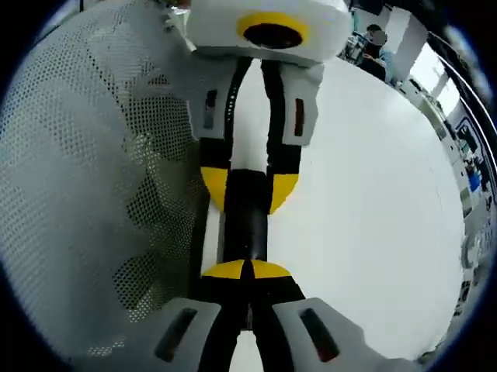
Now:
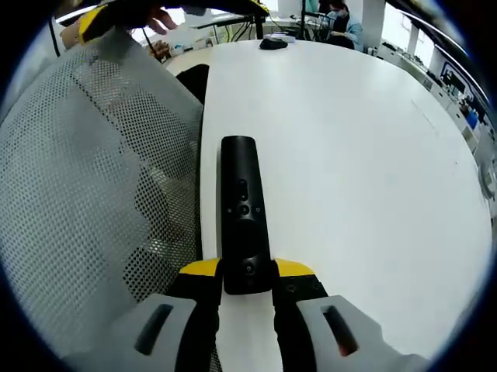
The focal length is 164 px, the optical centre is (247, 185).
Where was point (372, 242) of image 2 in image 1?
[349, 297]
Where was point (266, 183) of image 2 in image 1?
[275, 226]
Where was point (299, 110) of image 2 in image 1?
[324, 147]
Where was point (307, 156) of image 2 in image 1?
[320, 206]
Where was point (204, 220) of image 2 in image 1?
[205, 250]
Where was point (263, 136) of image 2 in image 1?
hidden
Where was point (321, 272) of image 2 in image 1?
hidden
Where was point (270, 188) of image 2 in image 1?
[277, 232]
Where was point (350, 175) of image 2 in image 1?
[352, 233]
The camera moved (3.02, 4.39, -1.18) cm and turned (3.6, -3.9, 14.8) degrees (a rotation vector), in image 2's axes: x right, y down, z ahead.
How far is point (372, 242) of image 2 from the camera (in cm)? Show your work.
Match in image 1: (349, 297)
Lens distortion: too large to triangulate
Estimated depth ≈ 12.4 cm
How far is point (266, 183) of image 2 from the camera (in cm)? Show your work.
Match in image 1: (275, 226)
Lens distortion: small
Corrected for the turn = (275, 226) rotated by (-3.6, 3.9, -14.8) degrees = (298, 227)
Shift in y = 227 - 183 = 44 px
Pixels from centre = 227 - 185 = 42 px
Depth = (focal length · move down - pixels from centre · move ahead) / shift = (164 · 4.39 - 42 · (-1.18)) / 44 = (719.96 - (-49.56)) / 44 = 769.52 / 44 = 17.5 cm
